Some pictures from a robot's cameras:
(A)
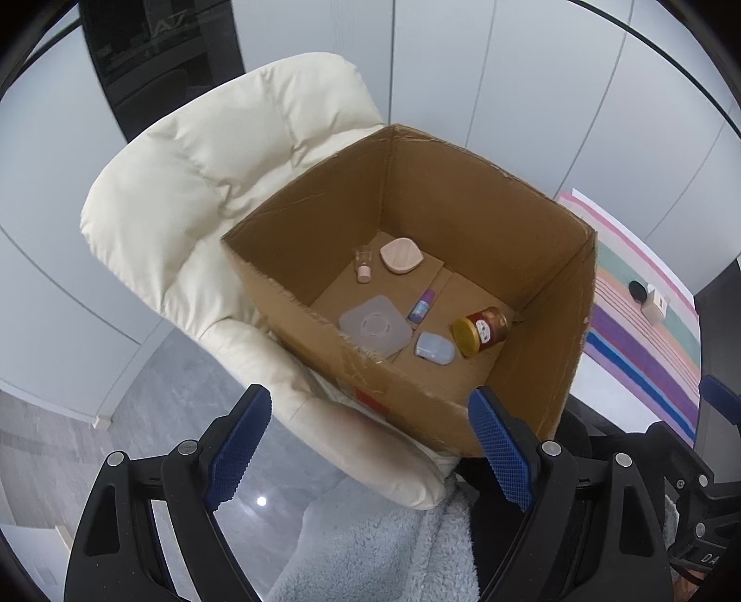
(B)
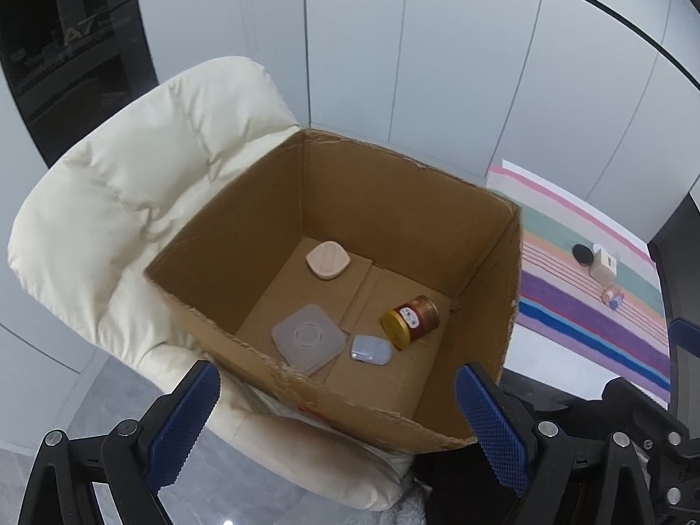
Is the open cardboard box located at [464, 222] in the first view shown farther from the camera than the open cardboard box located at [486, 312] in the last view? Yes.
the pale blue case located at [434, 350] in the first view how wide Approximately 1.6 inches.
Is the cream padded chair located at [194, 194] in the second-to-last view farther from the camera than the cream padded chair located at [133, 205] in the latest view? No.
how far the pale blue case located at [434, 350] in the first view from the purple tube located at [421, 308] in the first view Approximately 2.8 inches.
